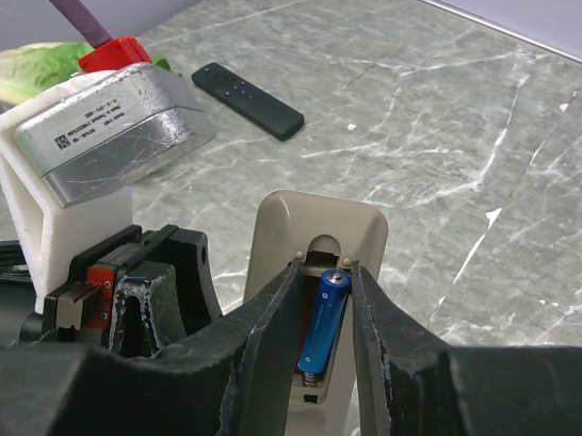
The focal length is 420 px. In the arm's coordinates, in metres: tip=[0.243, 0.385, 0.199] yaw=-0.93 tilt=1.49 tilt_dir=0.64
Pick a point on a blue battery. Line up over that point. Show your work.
Blue battery: at (335, 281)
Spot straight below the gripper: (324, 275)
Gap right in the image ≈ 0.004 m
Gap up in the image ≈ -0.006 m
Image right, in the arm's axes = (cos(yaw), sin(yaw)) = (cos(-0.93), sin(-0.93)) = (0.598, -0.802)
Image up, in the arm's axes = (-sin(yaw), cos(yaw)) = (0.802, 0.598)
Move = gap right · image right + gap up · image up = 0.004 · (0.598, -0.802) + (-0.006) · (0.802, 0.598) = (-0.002, -0.007) m
New position = tip + move = (0.243, 0.385) + (-0.002, -0.007) = (0.241, 0.378) m
Distance to move = √((-0.002)² + (-0.007)²) = 0.007 m
Lined up to begin with (within 0.02 m)? 0.007 < 0.02, so yes
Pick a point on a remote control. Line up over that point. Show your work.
Remote control: at (214, 79)
Spot straight below the gripper: (324, 275)
Gap right in the image ≈ -0.144 m
Gap up in the image ≈ 0.343 m
Image right, in the arm's axes = (cos(yaw), sin(yaw)) = (cos(-0.93), sin(-0.93)) = (0.598, -0.802)
Image up, in the arm's axes = (-sin(yaw), cos(yaw)) = (0.802, 0.598)
Move = gap right · image right + gap up · image up = -0.144 · (0.598, -0.802) + 0.343 · (0.802, 0.598) = (0.189, 0.321) m
New position = tip + move = (0.243, 0.385) + (0.189, 0.321) = (0.432, 0.706) m
Distance to move = √(0.189² + 0.321²) = 0.373 m
Lined up to begin with (within 0.02 m)? 0.373 ≥ 0.02, so no
